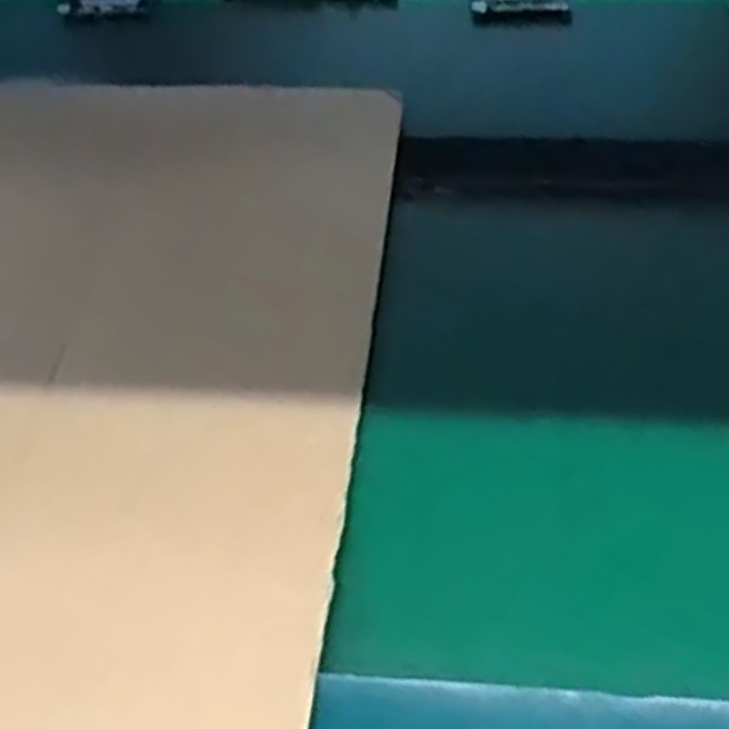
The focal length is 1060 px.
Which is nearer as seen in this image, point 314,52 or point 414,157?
point 414,157

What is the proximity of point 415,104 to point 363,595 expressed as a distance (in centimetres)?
41.9

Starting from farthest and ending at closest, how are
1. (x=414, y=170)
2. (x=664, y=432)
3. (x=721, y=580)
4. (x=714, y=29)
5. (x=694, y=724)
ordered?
(x=714, y=29)
(x=414, y=170)
(x=664, y=432)
(x=721, y=580)
(x=694, y=724)

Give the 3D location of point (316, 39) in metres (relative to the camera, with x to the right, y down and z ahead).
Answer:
(-0.033, -0.222, 0.741)

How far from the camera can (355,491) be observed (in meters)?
0.452

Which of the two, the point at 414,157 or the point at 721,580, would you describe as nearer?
the point at 721,580

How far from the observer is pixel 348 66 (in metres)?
0.740

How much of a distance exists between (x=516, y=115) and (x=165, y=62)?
24.6cm

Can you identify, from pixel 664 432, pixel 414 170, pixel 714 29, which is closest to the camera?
pixel 664 432

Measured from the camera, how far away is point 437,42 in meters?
0.730

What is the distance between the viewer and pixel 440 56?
0.730 m

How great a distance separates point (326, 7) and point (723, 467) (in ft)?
1.446

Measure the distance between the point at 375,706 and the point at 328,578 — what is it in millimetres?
61

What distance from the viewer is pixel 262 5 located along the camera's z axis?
744mm

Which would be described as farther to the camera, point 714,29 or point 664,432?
point 714,29

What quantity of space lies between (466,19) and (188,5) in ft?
0.620

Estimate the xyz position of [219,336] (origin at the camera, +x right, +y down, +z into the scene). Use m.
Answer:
(-0.083, -0.016, 0.608)

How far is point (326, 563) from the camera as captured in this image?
42.7 cm

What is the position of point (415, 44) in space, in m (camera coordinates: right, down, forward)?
(0.035, -0.216, 0.732)

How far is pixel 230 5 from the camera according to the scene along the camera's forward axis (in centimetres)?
73.9

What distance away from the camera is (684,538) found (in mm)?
438

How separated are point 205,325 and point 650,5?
36.7cm

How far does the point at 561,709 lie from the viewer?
0.369 metres
